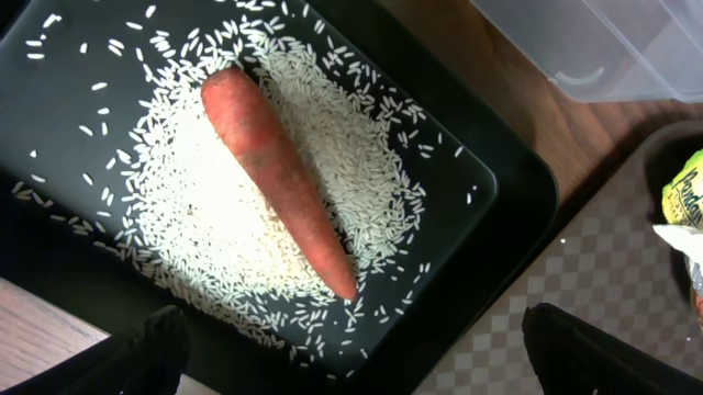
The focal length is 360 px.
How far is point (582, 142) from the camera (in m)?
0.224
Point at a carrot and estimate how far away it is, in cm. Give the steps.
Position in the image: (279, 180)
Endpoints: (214, 74), (356, 287)
Apparent span = √((356 − 214)² + (287 − 74)²) = 256 px
Physical span ≈ 12.9 cm
Depth = focal length × physical span ÷ apparent span = 360 × 12.9 ÷ 256 = 18.1 cm
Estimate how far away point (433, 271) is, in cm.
22.1
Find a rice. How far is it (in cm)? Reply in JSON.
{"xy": [203, 219], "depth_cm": 19.0}
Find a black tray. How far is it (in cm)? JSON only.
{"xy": [508, 209], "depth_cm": 20.8}
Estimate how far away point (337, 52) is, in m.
0.187
